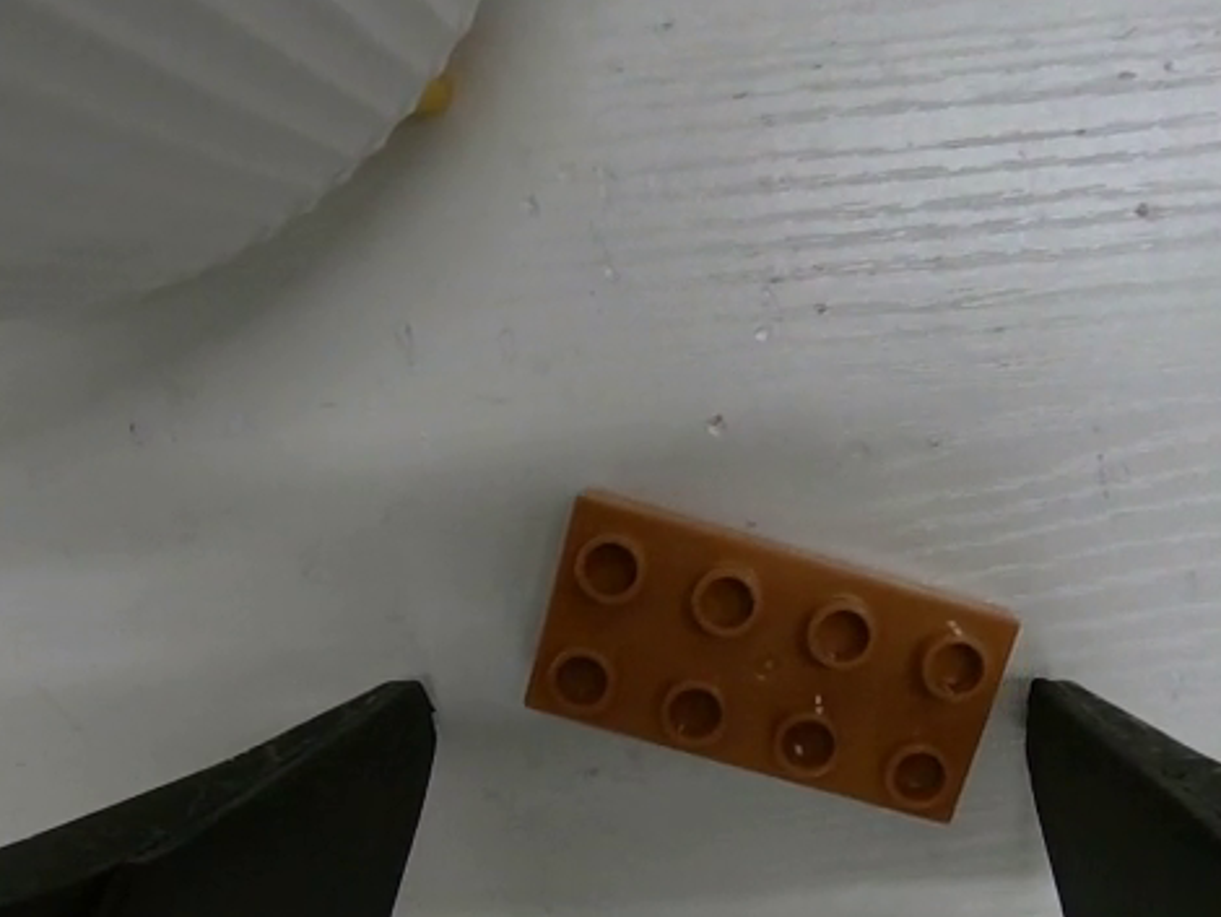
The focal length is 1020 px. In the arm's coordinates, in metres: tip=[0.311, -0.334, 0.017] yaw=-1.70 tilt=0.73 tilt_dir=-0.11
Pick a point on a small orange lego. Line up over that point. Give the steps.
Small orange lego: pixel (728, 645)
Spot straight below the gripper: (720, 704)
Gap right in the image ~ 0.002 m
Gap up in the image ~ 0.010 m
Image right, in the arm's axes = (cos(yaw), sin(yaw)) = (cos(-1.70), sin(-1.70)) = (-0.129, -0.992)
Image up, in the arm's axes = (-sin(yaw), cos(yaw)) = (0.992, -0.129)
Move = gap right * image right + gap up * image up = 0.002 * (-0.129, -0.992) + 0.010 * (0.992, -0.129) = (0.010, -0.003) m
Target = tip + move = (0.311, -0.334) + (0.010, -0.003) = (0.321, -0.337) m
Length of the move = sqrt(0.010**2 + (-0.003)**2) = 0.010 m
Lined up before moving (within 0.02 m)? 0.010 < 0.02, so yes
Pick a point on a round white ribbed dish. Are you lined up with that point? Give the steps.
Round white ribbed dish: pixel (133, 113)
Spot straight below the gripper: (720, 704)
Gap right in the image ~ -0.043 m
Gap up in the image ~ 0.065 m
Image right, in the arm's axes = (cos(yaw), sin(yaw)) = (cos(-1.70), sin(-1.70)) = (-0.129, -0.992)
Image up, in the arm's axes = (-sin(yaw), cos(yaw)) = (0.992, -0.129)
Move = gap right * image right + gap up * image up = -0.043 * (-0.129, -0.992) + 0.065 * (0.992, -0.129) = (0.070, 0.034) m
Target = tip + move = (0.311, -0.334) + (0.070, 0.034) = (0.381, -0.300) m
Length of the move = sqrt(0.070**2 + 0.034**2) = 0.078 m
Lined up (within 0.02 m)? 0.078 >= 0.02, so no
